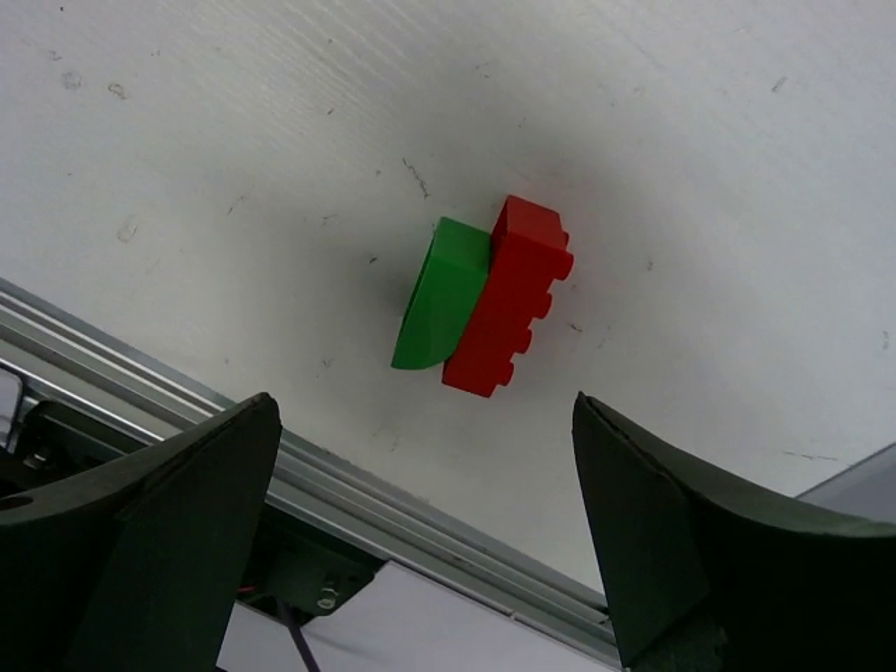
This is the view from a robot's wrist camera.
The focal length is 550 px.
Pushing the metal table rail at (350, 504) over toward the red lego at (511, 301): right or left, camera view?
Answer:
right
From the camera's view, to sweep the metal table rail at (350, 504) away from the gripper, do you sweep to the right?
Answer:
no
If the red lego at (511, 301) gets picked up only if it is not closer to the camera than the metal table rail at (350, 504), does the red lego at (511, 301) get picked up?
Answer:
no
